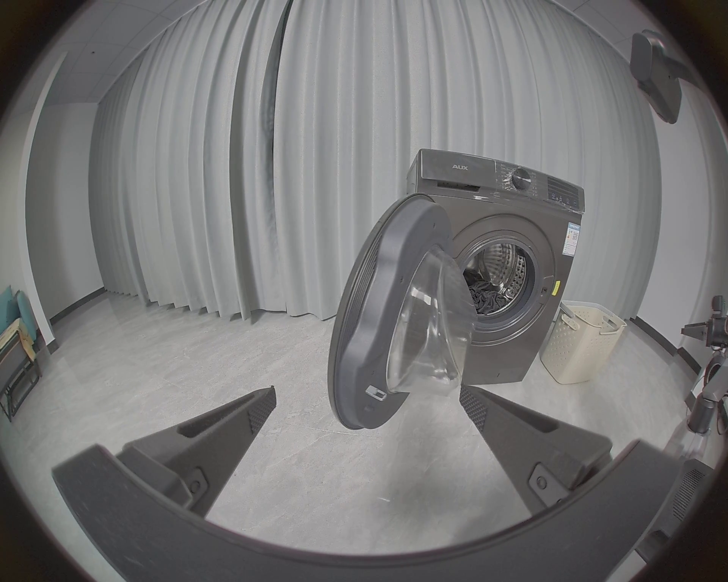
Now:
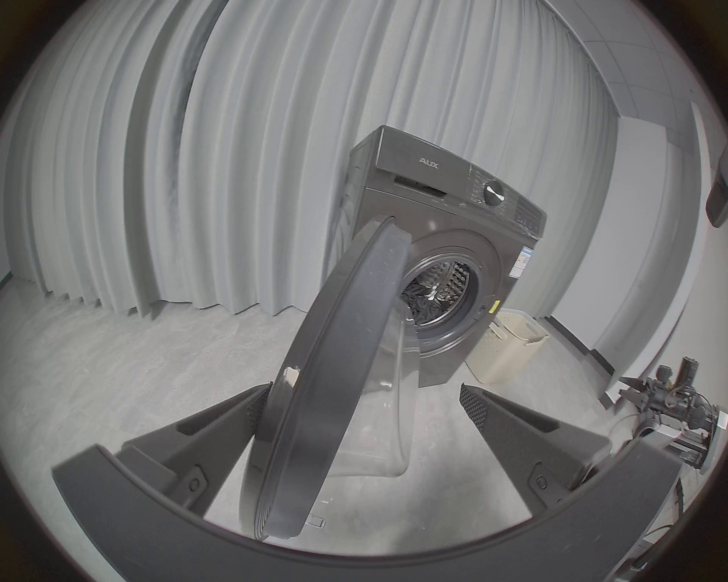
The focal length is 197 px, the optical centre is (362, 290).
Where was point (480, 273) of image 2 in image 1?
[532, 253]
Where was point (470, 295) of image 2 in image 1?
[530, 280]
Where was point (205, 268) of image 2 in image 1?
[299, 282]
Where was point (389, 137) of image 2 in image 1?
[427, 155]
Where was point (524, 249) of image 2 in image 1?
[570, 225]
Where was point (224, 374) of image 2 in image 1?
[312, 363]
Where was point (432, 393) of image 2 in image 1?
[506, 390]
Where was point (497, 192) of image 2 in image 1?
[524, 177]
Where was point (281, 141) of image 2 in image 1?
[353, 176]
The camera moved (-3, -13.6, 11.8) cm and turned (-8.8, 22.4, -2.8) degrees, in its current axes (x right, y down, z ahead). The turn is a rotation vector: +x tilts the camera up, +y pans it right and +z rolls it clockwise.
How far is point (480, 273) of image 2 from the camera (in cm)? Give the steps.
Same point in image 1: (532, 253)
Lens distortion: too large to triangulate
Depth ≈ 53.2 cm
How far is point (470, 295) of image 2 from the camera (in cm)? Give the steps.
Same point in image 1: (530, 280)
Lens distortion: too large to triangulate
Depth ≈ 61.6 cm
